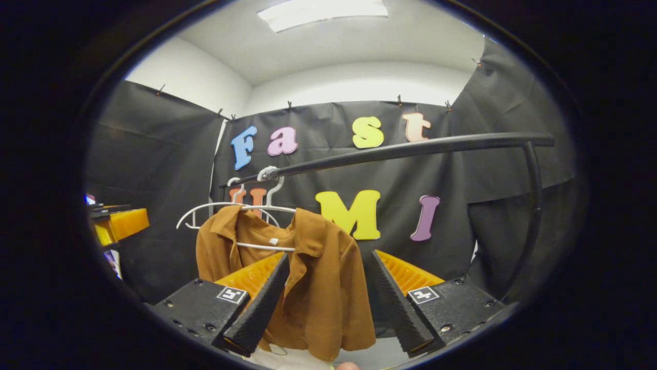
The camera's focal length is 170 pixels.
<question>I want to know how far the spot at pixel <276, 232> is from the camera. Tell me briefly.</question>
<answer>The spot at pixel <276, 232> sits 36.4 cm from the camera.</answer>
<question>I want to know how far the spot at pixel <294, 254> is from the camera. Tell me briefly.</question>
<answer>The spot at pixel <294, 254> sits 27.5 cm from the camera.</answer>
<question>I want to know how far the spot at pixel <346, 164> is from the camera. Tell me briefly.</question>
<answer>The spot at pixel <346, 164> sits 22.2 cm from the camera.</answer>
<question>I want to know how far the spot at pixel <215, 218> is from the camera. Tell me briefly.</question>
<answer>The spot at pixel <215, 218> sits 29.3 cm from the camera.</answer>
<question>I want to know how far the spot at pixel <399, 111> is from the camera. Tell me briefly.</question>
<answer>The spot at pixel <399, 111> sits 99.4 cm from the camera.</answer>
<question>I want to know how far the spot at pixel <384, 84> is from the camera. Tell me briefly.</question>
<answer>The spot at pixel <384, 84> sits 132.3 cm from the camera.</answer>
